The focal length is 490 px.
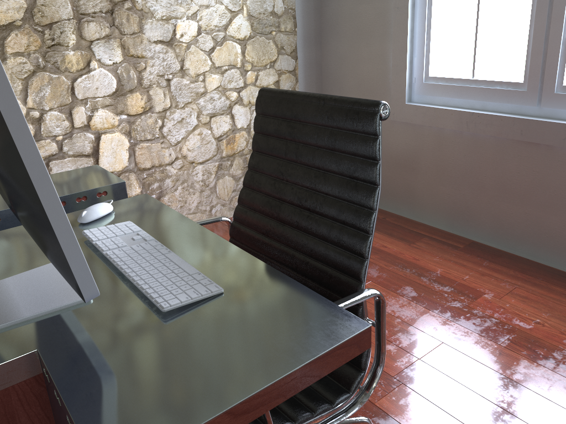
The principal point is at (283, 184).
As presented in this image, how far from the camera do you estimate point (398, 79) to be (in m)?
2.88

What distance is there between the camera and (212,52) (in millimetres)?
2817

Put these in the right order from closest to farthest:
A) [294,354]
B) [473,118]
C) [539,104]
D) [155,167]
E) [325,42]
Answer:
[294,354]
[539,104]
[473,118]
[155,167]
[325,42]

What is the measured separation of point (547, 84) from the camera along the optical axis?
7.56 feet

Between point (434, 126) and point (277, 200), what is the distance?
1.78m

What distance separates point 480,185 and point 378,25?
3.64ft

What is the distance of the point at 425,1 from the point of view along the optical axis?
2.71 metres

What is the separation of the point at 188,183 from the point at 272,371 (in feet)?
7.59

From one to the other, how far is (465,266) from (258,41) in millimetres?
1753

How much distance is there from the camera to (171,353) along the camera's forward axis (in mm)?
723

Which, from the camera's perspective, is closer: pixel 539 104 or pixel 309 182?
pixel 309 182

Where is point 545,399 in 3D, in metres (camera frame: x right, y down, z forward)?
(0.84, 0.69, 1.56)

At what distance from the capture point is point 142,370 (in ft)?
2.26

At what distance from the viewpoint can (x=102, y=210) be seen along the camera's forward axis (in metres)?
1.25

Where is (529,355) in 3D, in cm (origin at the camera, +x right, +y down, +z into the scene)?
(89, 62, 177)

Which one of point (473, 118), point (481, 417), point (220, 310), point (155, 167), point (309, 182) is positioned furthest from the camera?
point (155, 167)

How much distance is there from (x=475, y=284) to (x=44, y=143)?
2140 mm

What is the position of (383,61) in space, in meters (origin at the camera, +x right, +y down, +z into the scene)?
(0.61, -0.74, 2.95)

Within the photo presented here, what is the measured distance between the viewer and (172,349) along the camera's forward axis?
730 millimetres

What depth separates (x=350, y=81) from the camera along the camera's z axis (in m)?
3.20

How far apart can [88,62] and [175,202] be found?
912mm

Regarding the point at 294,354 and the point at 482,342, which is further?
the point at 482,342

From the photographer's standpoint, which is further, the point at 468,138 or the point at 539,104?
the point at 468,138
